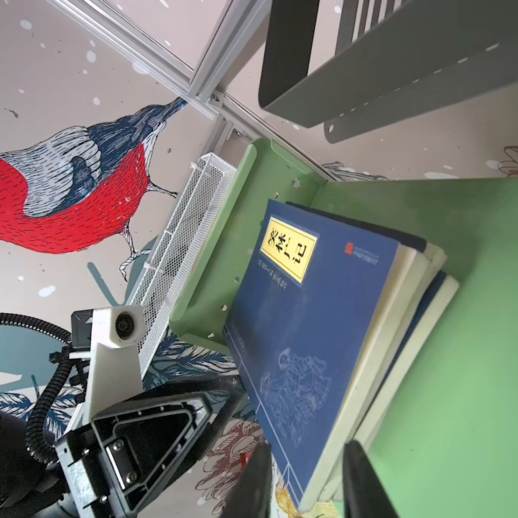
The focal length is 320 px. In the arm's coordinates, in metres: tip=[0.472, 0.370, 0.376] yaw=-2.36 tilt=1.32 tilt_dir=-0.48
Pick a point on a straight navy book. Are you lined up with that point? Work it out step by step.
Straight navy book: at (303, 308)
Going straight down, the gripper lands at: (454, 491)
Offset right in the image ≈ -0.043 m
Offset up in the image ≈ 0.089 m
Image right, in the arm's axes = (cos(yaw), sin(yaw)) = (cos(-2.36), sin(-2.36)) = (-0.710, -0.704)
Image up, in the arm's axes = (-sin(yaw), cos(yaw)) = (0.704, -0.710)
Move = offset right × image right + offset up × image up = -0.043 × (-0.710, -0.704) + 0.089 × (0.704, -0.710) = (0.093, -0.033) m
Target = tip + move = (0.472, 0.370) + (0.093, -0.033) = (0.565, 0.337) m
Length of the move = √(0.093² + (-0.033)²) = 0.099 m
Lined up (within 0.02 m)? 0.099 ≥ 0.02, so no
